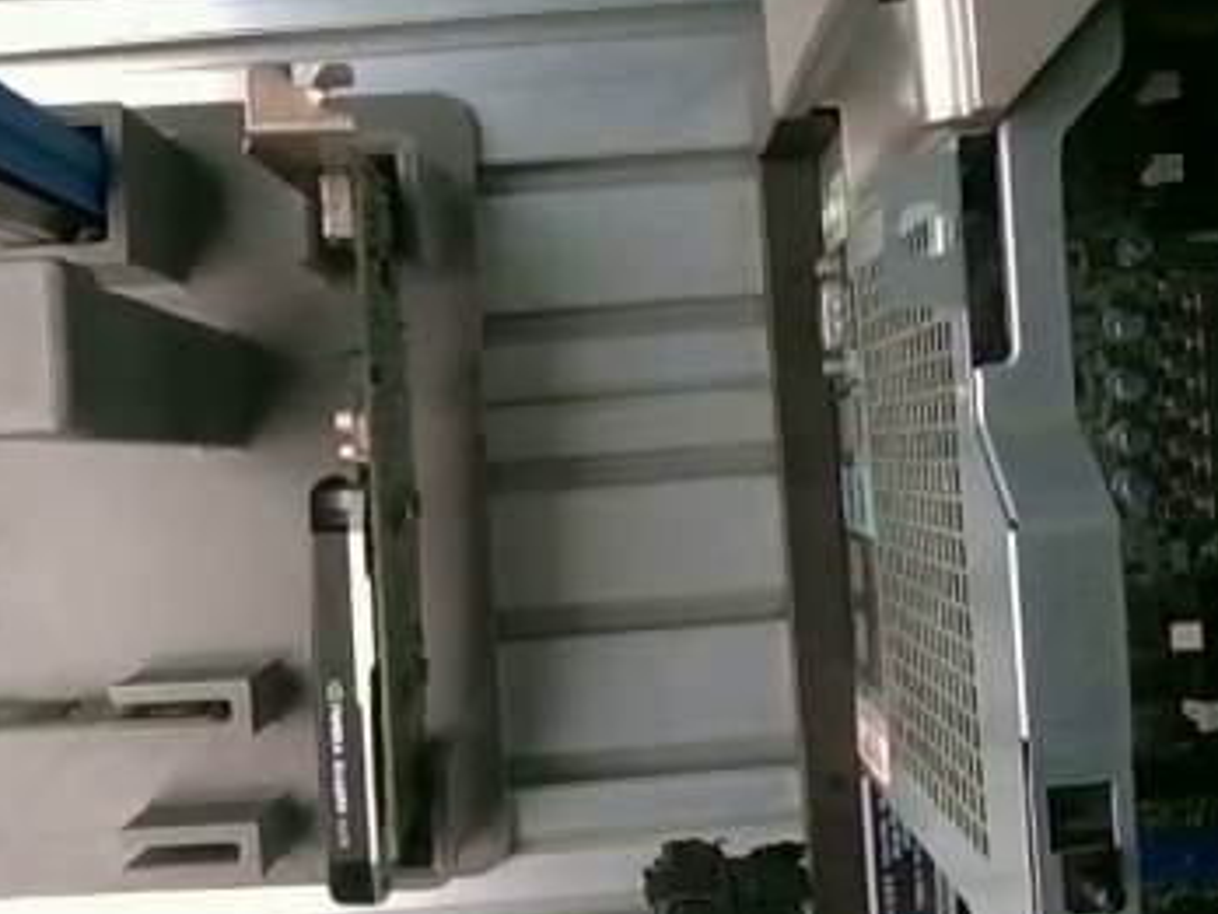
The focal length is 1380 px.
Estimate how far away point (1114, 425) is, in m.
0.353
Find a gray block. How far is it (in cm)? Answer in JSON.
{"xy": [19, 348], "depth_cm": 22.4}
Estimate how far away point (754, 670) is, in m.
0.372
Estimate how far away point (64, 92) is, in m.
0.370
